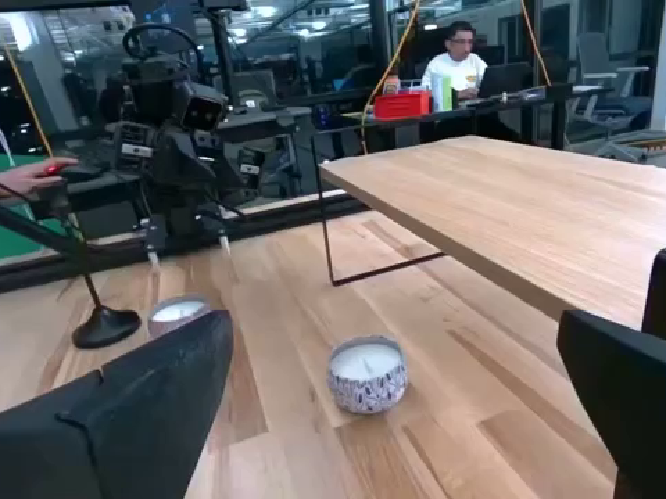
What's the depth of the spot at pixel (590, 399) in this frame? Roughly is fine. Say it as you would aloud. ninety-one millimetres
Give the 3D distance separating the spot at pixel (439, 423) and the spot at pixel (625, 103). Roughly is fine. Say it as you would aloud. four thousand ten millimetres
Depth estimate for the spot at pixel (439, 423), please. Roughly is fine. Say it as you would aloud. three hundred eighteen millimetres
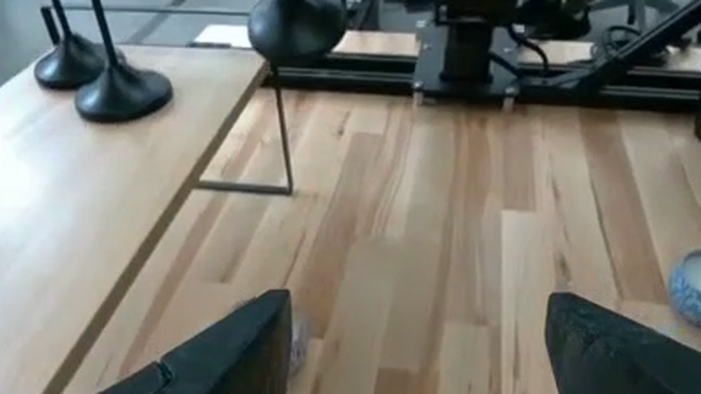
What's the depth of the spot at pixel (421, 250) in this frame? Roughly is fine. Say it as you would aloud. five hundred twelve millimetres
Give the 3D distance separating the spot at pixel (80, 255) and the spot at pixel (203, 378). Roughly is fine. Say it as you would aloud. two hundred sixty-six millimetres
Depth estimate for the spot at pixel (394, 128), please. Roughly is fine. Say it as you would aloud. six hundred eighty-one millimetres
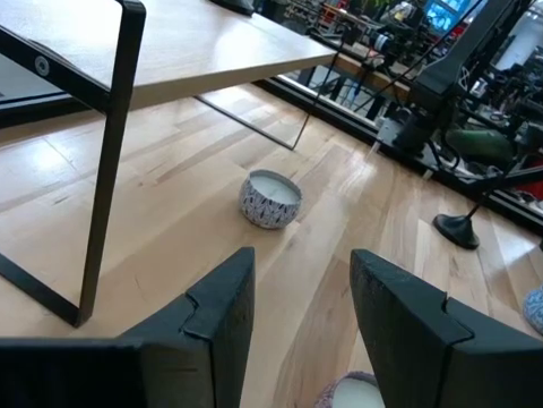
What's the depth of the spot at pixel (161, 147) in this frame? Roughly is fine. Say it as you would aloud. four hundred twelve millimetres
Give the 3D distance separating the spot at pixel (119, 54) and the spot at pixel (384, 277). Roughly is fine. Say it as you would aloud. one hundred fourteen millimetres
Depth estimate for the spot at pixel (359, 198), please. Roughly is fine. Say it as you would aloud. five hundred four millimetres
